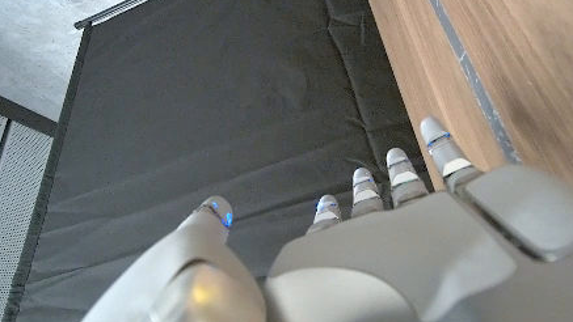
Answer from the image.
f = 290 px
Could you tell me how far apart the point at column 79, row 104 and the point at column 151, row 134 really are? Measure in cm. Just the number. 29.5
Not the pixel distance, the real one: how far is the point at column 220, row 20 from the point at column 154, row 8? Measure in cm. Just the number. 27.9
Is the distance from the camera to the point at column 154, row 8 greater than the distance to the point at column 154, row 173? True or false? true
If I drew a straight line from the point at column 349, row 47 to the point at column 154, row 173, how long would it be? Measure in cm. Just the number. 51.5
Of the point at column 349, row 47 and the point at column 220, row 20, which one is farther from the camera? point at column 220, row 20
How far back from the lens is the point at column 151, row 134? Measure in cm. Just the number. 74.0
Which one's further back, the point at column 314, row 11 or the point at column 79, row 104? point at column 79, row 104
